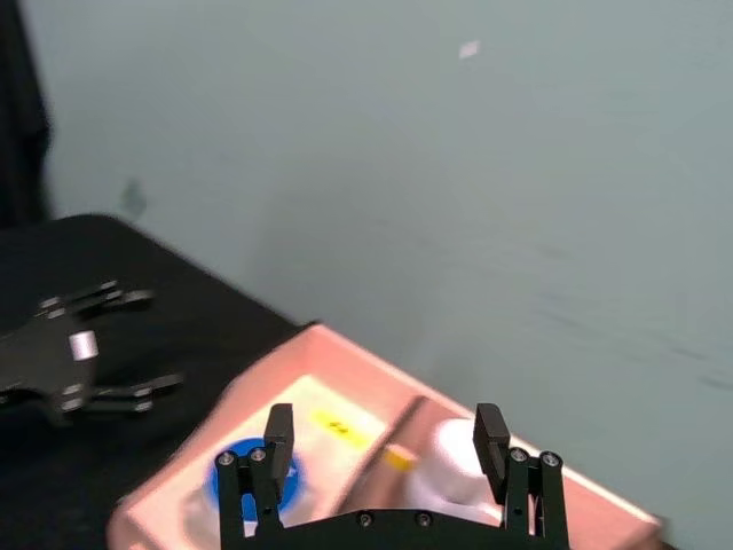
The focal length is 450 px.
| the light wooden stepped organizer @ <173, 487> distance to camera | 288 mm |
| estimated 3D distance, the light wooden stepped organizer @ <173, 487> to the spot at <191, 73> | 484 mm |
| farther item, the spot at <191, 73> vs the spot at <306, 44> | The spot at <191, 73> |
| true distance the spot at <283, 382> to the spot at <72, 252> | 450 mm |
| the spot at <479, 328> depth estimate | 473 mm |
